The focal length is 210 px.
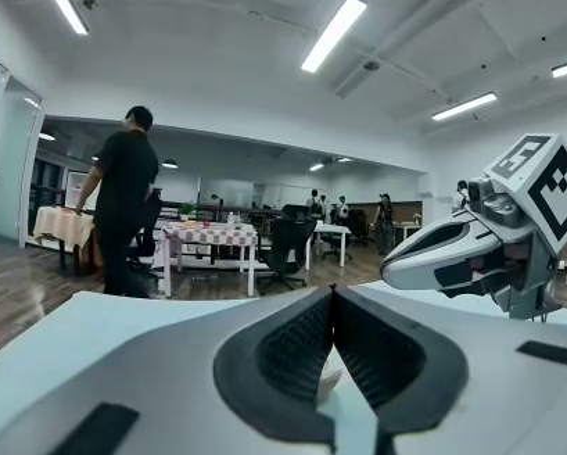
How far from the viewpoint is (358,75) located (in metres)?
2.773

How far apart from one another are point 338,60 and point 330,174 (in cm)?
272.8

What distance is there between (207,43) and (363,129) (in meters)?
3.331

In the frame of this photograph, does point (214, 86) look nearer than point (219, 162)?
Yes

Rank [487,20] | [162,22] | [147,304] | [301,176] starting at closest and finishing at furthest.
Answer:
1. [147,304]
2. [487,20]
3. [162,22]
4. [301,176]

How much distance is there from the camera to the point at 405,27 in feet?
5.038

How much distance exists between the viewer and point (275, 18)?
4.886 feet

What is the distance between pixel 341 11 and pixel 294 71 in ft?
7.209

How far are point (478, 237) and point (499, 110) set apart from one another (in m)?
5.142

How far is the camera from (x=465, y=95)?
7.914ft

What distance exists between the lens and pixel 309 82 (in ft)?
10.757

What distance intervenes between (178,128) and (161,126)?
27.7 centimetres

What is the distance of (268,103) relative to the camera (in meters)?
3.186

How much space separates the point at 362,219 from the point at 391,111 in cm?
268.4

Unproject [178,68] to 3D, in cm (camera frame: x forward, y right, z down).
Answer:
(270.4, -183.9, -243.0)

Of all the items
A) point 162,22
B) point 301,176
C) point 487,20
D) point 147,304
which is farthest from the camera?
point 301,176

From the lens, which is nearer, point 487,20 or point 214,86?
point 487,20

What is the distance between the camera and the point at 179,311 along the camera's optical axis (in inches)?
21.02

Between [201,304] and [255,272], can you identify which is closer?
[201,304]

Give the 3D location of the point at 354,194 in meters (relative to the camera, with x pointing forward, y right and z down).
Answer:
(4.941, 1.744, -0.785)

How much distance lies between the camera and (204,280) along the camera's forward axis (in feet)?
9.175

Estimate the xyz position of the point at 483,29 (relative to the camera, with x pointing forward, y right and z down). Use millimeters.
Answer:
(1115, 2438, -2429)

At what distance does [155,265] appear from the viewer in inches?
80.83
